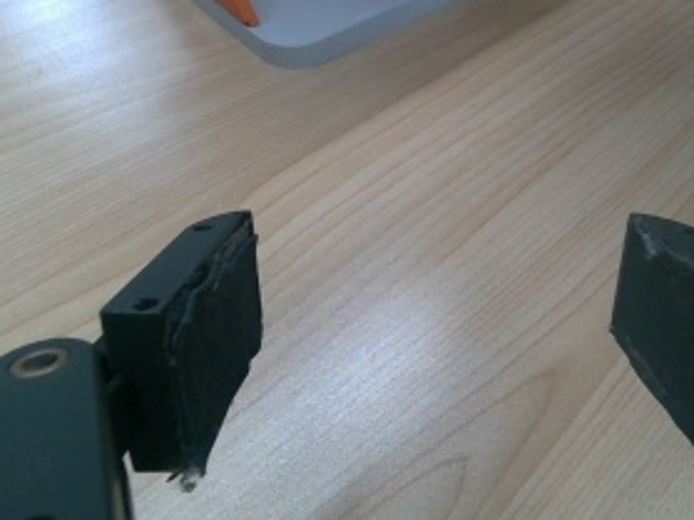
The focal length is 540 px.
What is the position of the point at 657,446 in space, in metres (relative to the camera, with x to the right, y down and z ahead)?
(0.091, 0.055, 0.149)

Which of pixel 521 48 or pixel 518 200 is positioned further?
pixel 521 48

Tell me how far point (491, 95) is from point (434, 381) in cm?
14.4

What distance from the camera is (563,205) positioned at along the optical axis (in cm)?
20.4

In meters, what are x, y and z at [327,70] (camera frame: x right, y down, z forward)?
(-0.009, -0.091, 0.261)

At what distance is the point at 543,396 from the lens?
0.160 meters

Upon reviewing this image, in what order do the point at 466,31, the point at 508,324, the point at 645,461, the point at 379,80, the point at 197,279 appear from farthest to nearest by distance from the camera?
the point at 466,31 > the point at 379,80 > the point at 508,324 > the point at 645,461 > the point at 197,279

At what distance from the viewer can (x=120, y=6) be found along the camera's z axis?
11.92 inches

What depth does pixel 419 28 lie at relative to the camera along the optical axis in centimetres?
27.9

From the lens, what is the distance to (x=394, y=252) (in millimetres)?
196

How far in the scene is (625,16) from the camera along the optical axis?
0.914 ft

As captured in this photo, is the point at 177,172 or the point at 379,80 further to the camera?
the point at 379,80

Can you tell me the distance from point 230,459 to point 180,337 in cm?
9.3

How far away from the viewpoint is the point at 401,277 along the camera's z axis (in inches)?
7.47

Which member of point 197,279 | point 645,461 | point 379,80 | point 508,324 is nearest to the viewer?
point 197,279

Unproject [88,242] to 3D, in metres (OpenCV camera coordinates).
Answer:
(-0.093, -0.006, 0.208)

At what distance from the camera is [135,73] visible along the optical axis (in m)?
0.267

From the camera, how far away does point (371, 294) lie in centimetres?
18.6

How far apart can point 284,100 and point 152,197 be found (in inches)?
2.91

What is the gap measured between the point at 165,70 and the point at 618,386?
239 millimetres

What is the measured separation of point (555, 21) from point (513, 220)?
146mm

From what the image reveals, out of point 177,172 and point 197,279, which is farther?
point 177,172

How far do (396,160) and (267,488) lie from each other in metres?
0.133
